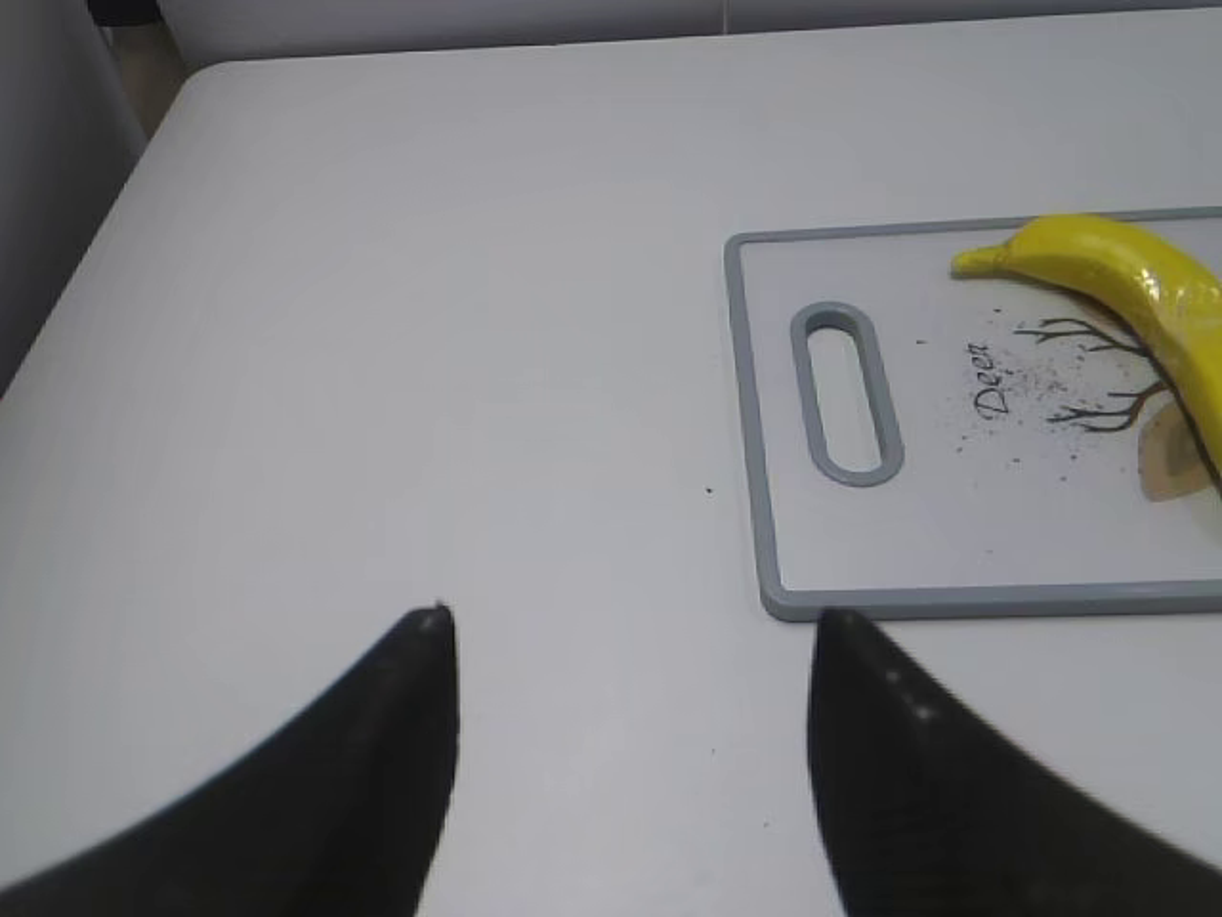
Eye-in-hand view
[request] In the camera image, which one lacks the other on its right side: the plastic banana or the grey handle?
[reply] The plastic banana
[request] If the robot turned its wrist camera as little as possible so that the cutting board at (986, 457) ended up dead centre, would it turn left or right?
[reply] Right
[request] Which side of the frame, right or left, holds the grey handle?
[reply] Right
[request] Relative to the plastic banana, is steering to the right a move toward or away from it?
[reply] Toward
